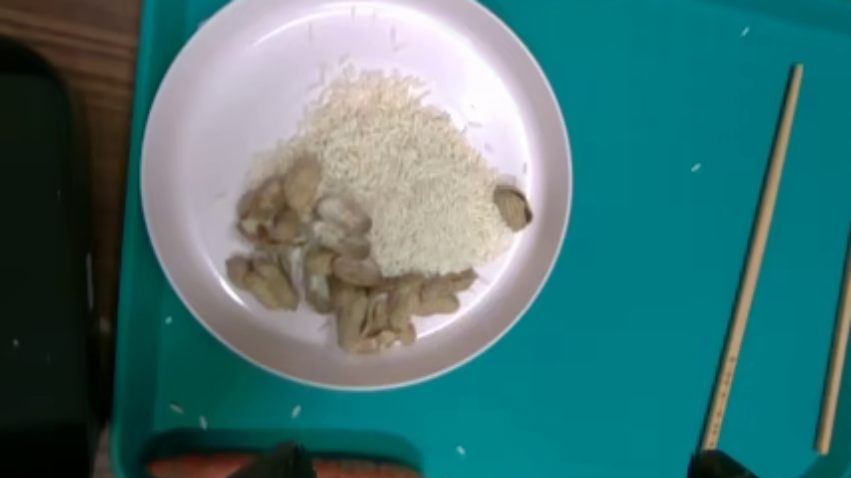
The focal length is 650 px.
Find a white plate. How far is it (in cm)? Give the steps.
Pixel: (373, 16)
Endpoints: (142, 176), (570, 176)
Size in the image = 570 - 142 = 428 px
True size ≈ 18.6 cm
Distance from the camera = focal length · true size / size in the image = 650 · 18.6 / 428 = 28.2 cm
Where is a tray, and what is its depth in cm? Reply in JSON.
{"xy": [551, 435], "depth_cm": 34.9}
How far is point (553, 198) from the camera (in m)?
0.314
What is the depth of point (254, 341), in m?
0.283
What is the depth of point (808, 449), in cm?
40.1
